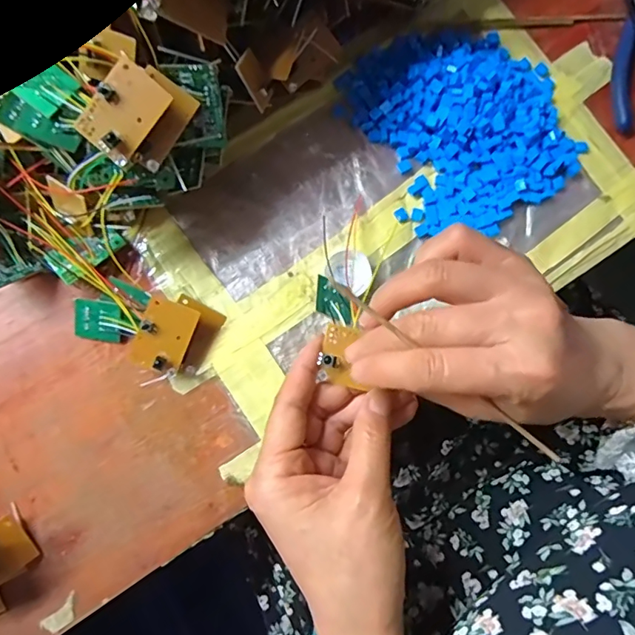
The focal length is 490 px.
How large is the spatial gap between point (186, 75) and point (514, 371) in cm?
22.2

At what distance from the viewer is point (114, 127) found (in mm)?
246

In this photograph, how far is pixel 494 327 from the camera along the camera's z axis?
20.1cm

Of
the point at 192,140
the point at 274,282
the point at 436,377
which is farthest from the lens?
the point at 274,282

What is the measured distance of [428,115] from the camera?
32.0cm

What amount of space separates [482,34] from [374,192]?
140mm

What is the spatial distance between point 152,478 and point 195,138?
0.206m

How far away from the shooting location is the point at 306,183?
0.329 meters

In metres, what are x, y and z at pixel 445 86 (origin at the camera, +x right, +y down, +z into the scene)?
(0.083, -0.150, 0.318)

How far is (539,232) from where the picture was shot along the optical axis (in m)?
0.325

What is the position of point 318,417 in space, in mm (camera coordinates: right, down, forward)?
(1, 52, 256)

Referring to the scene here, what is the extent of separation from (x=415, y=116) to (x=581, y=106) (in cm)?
12.2

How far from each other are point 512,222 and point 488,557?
0.208 metres

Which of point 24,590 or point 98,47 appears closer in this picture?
point 98,47

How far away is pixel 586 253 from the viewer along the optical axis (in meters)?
0.328

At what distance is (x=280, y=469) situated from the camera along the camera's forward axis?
223 millimetres

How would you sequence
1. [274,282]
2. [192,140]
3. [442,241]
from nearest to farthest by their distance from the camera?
1. [442,241]
2. [192,140]
3. [274,282]

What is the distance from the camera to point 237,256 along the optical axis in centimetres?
32.0

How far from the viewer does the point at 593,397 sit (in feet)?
0.754

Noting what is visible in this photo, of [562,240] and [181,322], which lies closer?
[181,322]

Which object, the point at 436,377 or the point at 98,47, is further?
the point at 98,47

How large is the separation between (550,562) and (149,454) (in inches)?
8.93

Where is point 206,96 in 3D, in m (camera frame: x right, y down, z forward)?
(-0.061, -0.121, 0.268)
